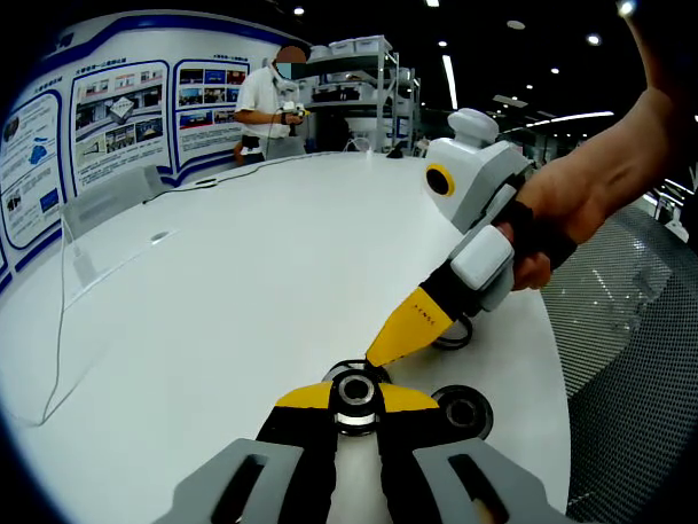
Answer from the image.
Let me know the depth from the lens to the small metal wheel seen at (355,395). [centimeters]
Around 12.1 cm
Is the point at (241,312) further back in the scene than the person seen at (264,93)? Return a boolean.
False
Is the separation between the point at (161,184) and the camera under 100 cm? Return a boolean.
False
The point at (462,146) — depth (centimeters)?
Around 14.4 cm
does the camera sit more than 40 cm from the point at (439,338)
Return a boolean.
False
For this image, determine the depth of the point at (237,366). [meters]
Around 0.149 m
